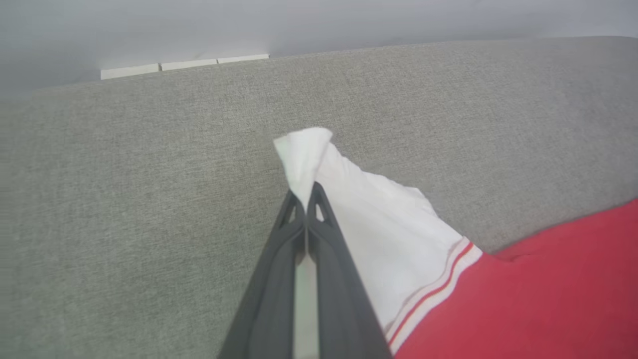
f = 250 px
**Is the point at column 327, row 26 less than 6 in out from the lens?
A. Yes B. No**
B

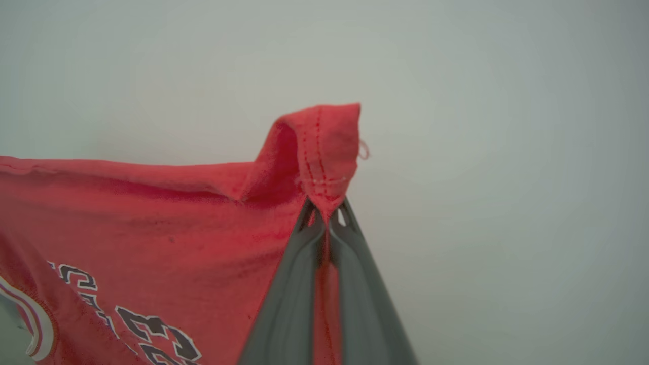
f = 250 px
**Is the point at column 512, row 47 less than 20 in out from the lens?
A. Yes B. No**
A

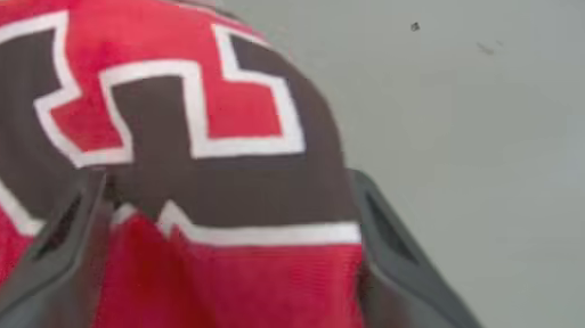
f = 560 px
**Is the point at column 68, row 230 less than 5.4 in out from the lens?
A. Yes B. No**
A

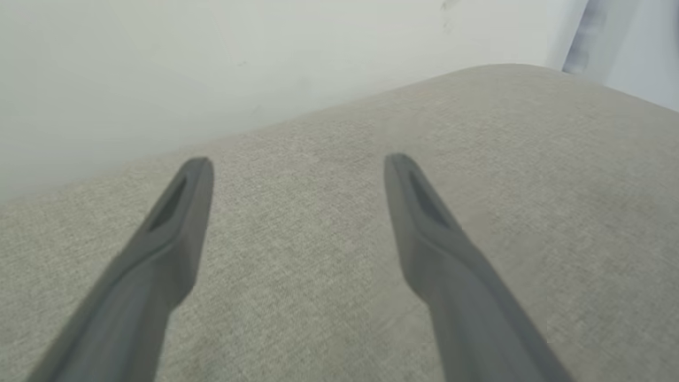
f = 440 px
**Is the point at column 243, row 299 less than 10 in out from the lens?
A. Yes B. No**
A

